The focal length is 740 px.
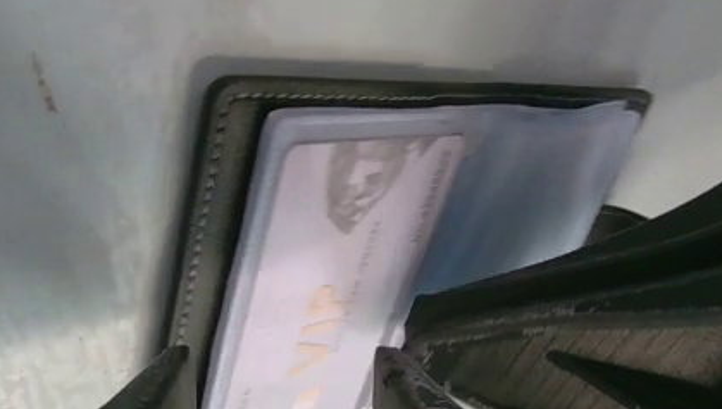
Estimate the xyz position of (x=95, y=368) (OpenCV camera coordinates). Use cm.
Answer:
(-5.7, 3.5, 15.1)

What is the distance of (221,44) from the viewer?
0.134 m

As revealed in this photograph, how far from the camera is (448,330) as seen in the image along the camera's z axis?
18.4 centimetres

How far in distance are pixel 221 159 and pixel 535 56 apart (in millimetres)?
95

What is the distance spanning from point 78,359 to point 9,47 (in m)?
0.067

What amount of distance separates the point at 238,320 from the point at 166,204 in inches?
1.28

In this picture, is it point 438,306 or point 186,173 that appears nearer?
point 186,173

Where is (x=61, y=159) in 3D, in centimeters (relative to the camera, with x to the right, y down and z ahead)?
(-5.1, -0.8, 12.4)

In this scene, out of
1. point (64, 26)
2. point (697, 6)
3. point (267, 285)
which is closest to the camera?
point (64, 26)

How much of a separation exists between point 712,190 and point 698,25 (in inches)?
3.05

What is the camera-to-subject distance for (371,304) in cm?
19.0

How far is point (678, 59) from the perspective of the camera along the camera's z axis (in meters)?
0.251

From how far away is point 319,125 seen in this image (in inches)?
5.88

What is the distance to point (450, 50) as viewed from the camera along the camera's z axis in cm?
17.6

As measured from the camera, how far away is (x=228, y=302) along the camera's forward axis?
157 mm

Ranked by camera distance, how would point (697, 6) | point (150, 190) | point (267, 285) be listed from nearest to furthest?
point (150, 190), point (267, 285), point (697, 6)

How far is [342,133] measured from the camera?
0.154m

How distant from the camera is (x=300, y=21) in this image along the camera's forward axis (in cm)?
14.4

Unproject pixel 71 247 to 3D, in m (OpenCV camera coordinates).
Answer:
(-0.054, 0.008, 0.133)

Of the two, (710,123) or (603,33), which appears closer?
(603,33)

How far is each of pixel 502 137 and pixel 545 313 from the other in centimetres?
4.5

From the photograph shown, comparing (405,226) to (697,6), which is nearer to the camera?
(405,226)

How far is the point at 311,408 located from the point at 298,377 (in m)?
0.015
